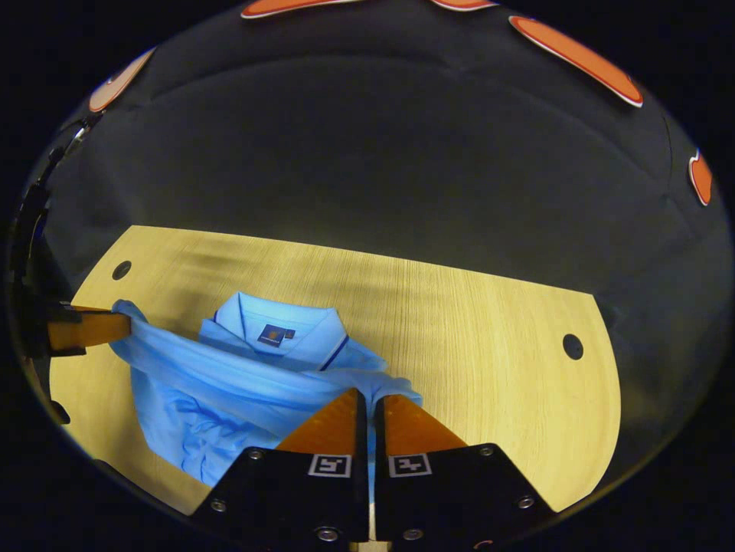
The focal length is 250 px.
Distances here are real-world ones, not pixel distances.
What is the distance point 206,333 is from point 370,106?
0.357 meters

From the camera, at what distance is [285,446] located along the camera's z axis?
0.240 feet

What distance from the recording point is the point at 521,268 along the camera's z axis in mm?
378

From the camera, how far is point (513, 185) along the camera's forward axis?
0.785 feet

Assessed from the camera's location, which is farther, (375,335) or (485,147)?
(375,335)

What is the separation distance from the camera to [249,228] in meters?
0.371

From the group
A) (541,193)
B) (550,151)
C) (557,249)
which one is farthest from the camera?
(557,249)

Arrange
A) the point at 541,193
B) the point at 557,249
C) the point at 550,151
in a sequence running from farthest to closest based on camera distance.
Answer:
the point at 557,249 → the point at 541,193 → the point at 550,151

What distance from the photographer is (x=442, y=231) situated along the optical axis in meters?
0.338

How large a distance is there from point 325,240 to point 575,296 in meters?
0.537

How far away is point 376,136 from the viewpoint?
0.727 feet

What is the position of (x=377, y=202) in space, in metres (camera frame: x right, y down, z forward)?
(0.013, -0.110, 0.307)

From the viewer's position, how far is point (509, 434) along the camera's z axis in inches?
8.11

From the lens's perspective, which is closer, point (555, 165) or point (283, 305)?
point (555, 165)

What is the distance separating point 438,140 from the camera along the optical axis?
0.215m

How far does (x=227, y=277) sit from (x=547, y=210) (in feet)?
1.611

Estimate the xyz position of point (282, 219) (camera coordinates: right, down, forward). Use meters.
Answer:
(-0.130, -0.099, 0.352)

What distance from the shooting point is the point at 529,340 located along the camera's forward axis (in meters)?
0.314

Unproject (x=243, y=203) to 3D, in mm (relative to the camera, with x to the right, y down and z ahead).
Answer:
(-186, -124, 319)

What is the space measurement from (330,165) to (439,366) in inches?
12.13

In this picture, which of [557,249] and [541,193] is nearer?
[541,193]

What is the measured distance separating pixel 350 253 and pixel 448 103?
11.92 inches

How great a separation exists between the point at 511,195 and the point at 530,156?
6.8 cm
